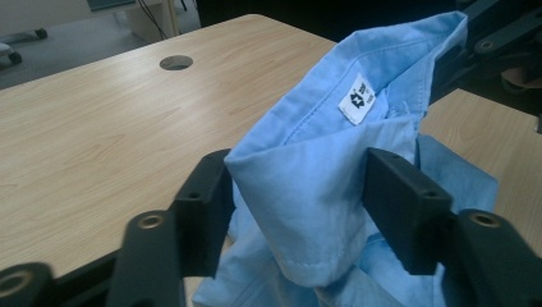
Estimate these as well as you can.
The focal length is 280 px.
Tell me the distance between point (520, 201) and point (435, 45). (Unit: centimetres)
=> 21.9
Is point (202, 129) more distant from the camera than 80 cm?
=> No
Next, the distance between point (407, 206) and point (279, 143). (Unit: centimetres)
=> 4.3
Point (169, 134) and point (146, 37): distance, in centimetres?
=> 179.9
How far back from the lens is point (435, 45), in centimetres?
=> 13.6
depth of point (146, 37)
(Unit: centimetres)
=> 179.1
Which is farther from the spot the photo was taken from, point (169, 134) or point (407, 206)?
=> point (169, 134)
